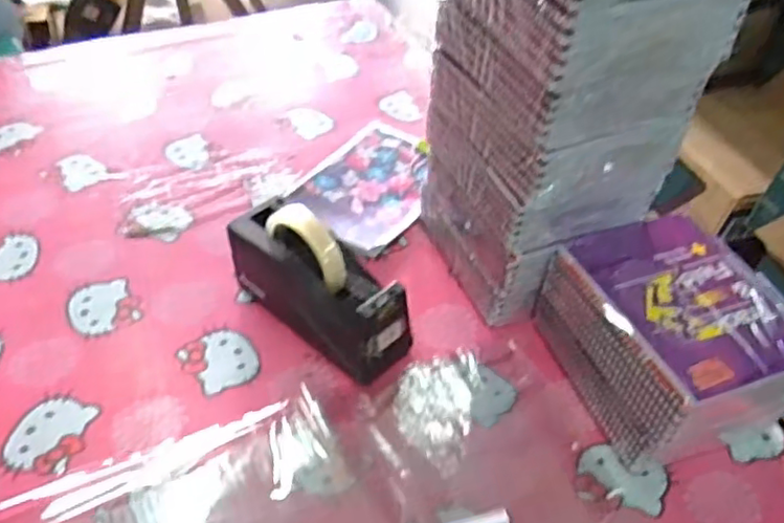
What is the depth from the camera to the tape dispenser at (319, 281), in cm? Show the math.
Opposite edges: (237, 217), (405, 356)
Real span across the view ≈ 22.2 cm
Span in pixels = √((405 − 237)² + (356 − 217)²) = 218 px
Focal length ≈ 650 px
Distance from the camera = focal length × real span / span in pixels = 650 × 22.2 / 218 = 66.2 cm
